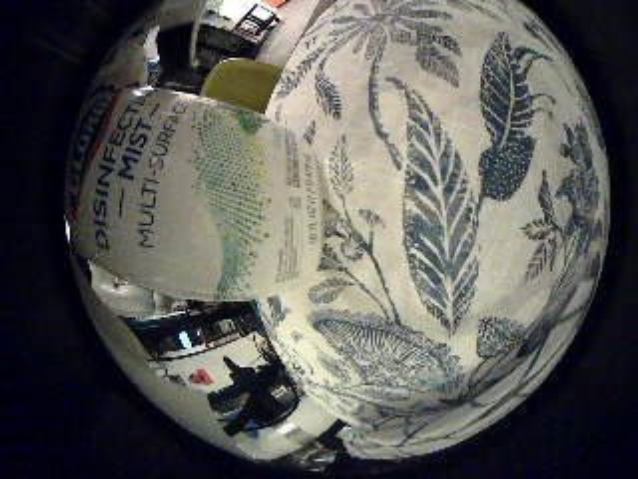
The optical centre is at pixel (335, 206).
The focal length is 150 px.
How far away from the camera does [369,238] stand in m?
0.074

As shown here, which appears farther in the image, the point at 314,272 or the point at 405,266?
the point at 314,272

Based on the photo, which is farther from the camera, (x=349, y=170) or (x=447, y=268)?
(x=349, y=170)

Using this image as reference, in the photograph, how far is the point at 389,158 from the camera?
0.068 m

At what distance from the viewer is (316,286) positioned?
95mm

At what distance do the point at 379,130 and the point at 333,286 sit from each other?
93 millimetres

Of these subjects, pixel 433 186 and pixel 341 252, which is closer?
pixel 433 186

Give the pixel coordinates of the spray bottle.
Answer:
(192, 200)

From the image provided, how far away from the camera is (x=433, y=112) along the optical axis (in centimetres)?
5.5

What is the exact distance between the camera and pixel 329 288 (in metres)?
0.088

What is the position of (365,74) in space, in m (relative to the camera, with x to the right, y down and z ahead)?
(0.016, -0.076, 0.072)

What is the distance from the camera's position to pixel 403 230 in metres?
0.065

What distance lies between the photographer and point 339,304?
8.4 cm

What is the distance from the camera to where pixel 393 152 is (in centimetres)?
6.7

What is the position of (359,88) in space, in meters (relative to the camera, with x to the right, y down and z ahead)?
(0.012, -0.067, 0.075)

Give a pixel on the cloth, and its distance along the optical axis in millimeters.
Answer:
(459, 200), 51 millimeters

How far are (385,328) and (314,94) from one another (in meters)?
0.159

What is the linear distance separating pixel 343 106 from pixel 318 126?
0.070 ft

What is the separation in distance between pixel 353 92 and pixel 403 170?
0.184ft
